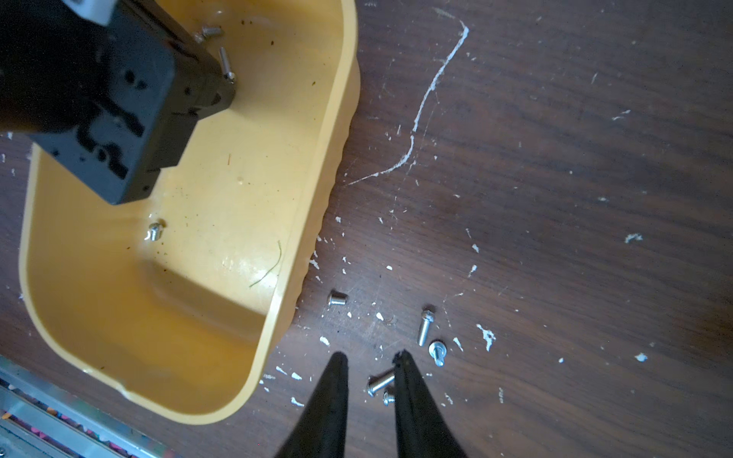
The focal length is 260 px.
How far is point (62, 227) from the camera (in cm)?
16.3
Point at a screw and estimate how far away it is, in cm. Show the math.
Location: (428, 317)
Edge pixels: (423, 345), (428, 310)
Apparent span = √((428 − 423)² + (345 − 310)²) = 35 px
True span ≈ 2.5 cm
Depth = focal length × true span / apparent span = 260 × 2.5 / 35 = 18.6 cm
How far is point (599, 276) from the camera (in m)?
0.165
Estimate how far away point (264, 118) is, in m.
0.188
